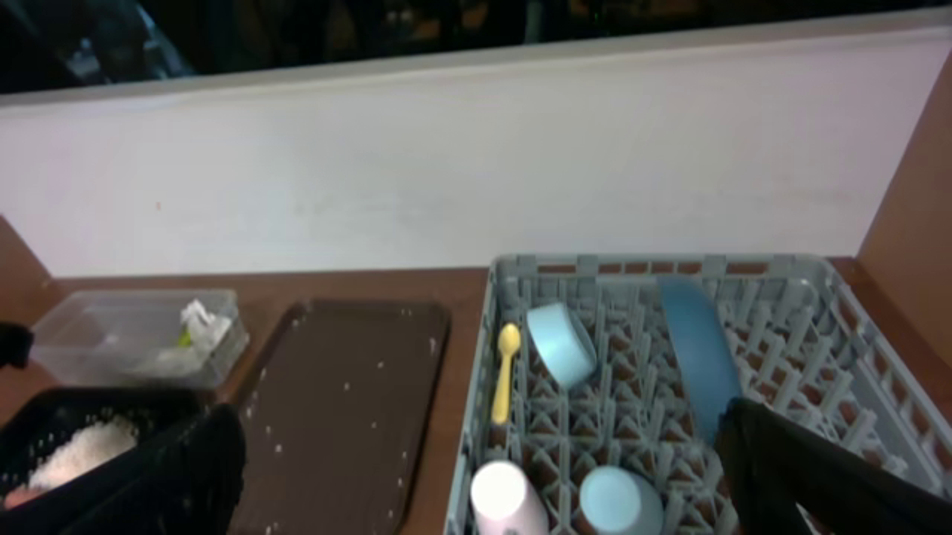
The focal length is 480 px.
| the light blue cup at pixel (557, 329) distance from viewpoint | 24.2 in |
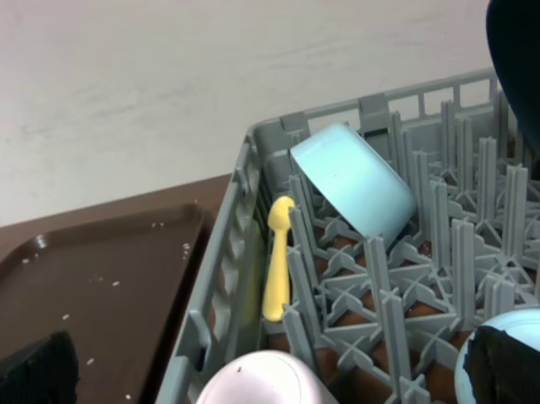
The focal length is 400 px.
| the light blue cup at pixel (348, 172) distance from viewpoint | 11.9 in |
